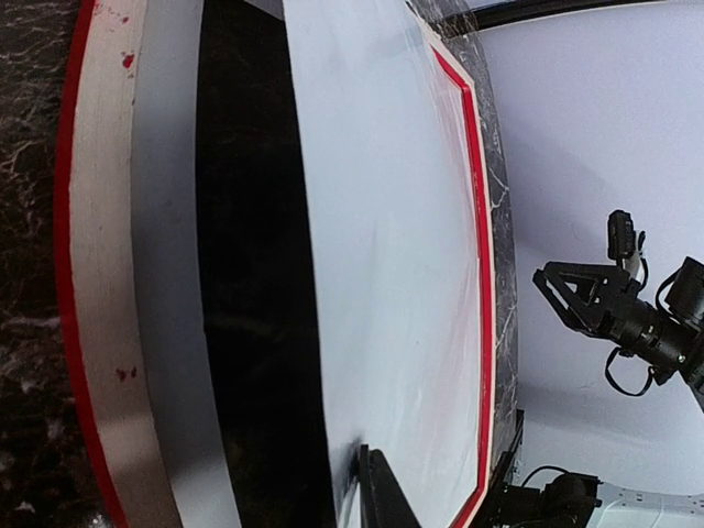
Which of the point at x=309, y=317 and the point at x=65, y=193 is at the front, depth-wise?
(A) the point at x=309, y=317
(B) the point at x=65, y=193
B
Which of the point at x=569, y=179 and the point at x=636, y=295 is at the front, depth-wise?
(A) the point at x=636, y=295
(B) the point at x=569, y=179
A
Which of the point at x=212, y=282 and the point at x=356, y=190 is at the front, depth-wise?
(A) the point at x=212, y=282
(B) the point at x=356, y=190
A
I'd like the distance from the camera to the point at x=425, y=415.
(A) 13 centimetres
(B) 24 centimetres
B
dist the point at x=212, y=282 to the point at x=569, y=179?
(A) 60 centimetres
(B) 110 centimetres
A
